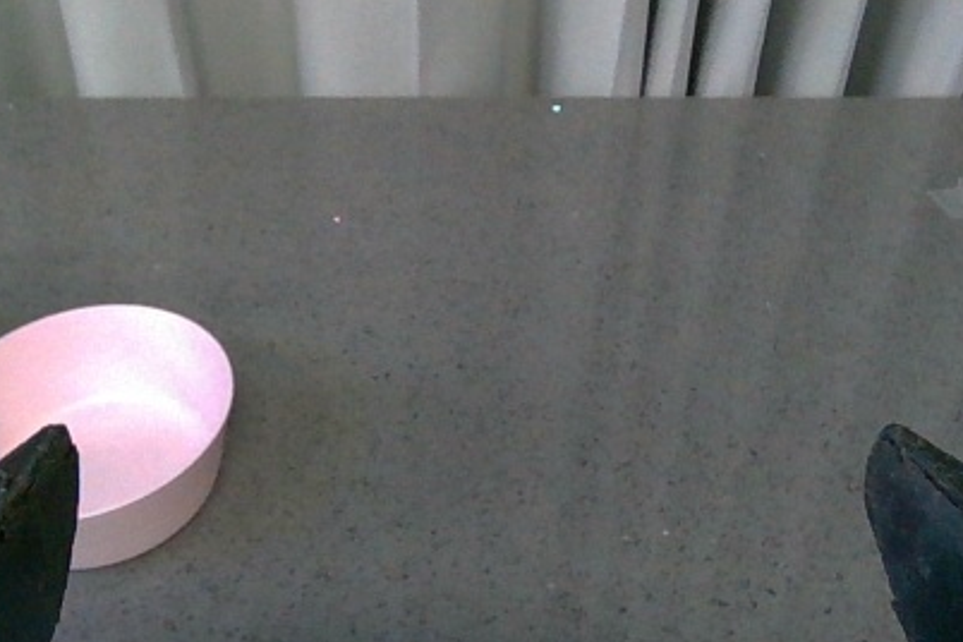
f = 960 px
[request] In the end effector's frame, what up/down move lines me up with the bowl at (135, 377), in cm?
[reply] down: 20.3 centimeters
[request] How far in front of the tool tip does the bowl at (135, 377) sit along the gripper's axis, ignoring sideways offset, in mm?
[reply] 270 millimeters
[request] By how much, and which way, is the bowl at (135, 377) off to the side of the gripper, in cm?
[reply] left: 12.7 centimeters
